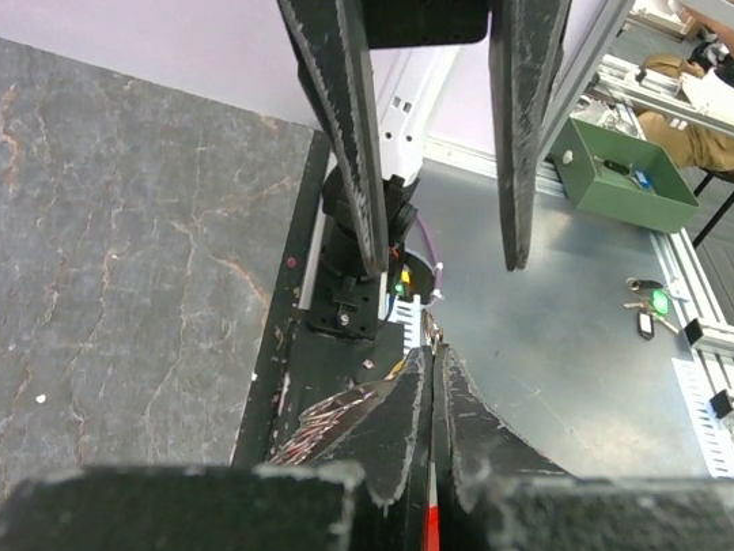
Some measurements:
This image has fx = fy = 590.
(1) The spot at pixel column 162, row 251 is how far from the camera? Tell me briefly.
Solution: About 0.615 meters.
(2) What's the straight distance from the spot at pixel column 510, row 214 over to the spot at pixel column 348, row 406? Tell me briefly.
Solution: About 0.415 meters, straight-line.
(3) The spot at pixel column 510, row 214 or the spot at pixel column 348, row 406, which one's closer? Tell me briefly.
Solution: Closer: the spot at pixel column 510, row 214
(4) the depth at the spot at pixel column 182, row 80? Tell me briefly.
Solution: 0.849 meters from the camera.
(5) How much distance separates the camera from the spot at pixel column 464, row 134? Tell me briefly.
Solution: Roughly 0.876 meters.
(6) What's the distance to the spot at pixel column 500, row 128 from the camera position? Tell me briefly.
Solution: 0.139 meters.
